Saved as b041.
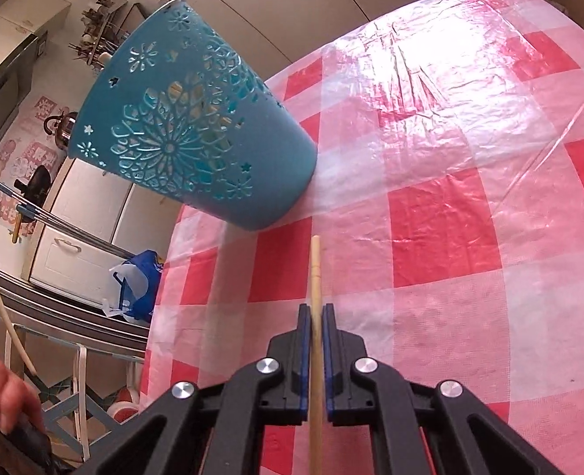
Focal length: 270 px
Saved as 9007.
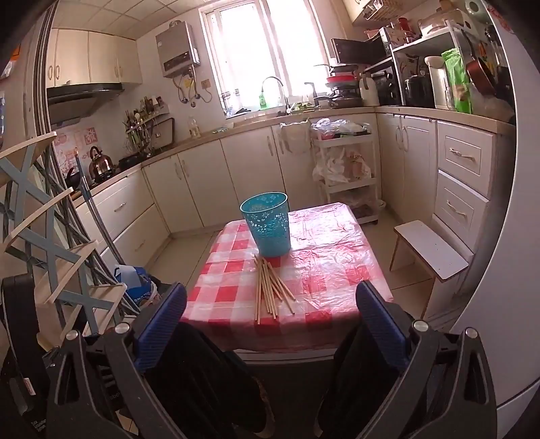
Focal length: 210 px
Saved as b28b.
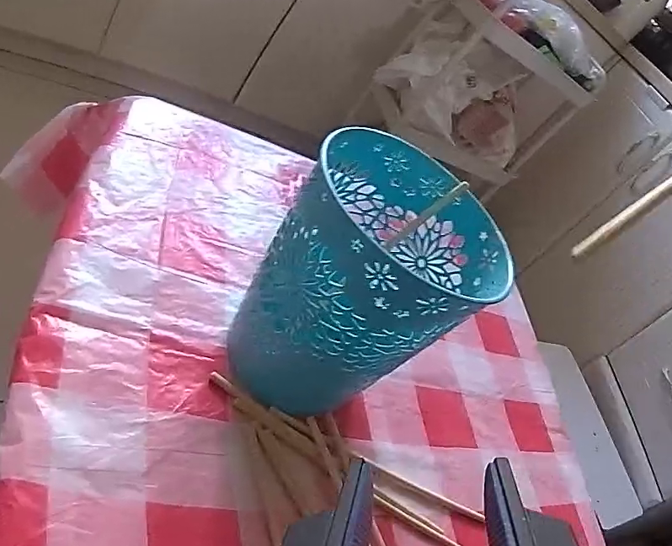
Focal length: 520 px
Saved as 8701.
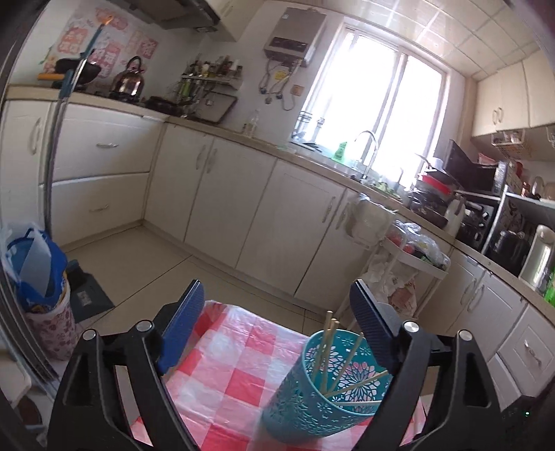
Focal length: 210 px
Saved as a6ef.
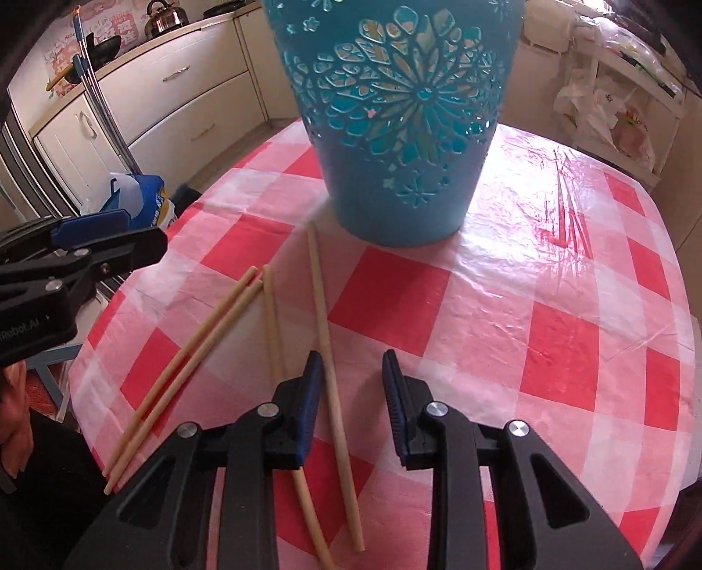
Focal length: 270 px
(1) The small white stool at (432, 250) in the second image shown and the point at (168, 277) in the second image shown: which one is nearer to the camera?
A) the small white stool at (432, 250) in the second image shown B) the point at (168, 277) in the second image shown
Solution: A
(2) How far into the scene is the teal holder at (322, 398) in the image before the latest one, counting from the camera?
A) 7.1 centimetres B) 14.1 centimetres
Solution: B
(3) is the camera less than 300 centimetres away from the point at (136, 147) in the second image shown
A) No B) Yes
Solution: B
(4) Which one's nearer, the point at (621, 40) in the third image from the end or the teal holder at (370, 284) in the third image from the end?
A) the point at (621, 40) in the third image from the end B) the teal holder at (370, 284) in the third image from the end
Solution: B
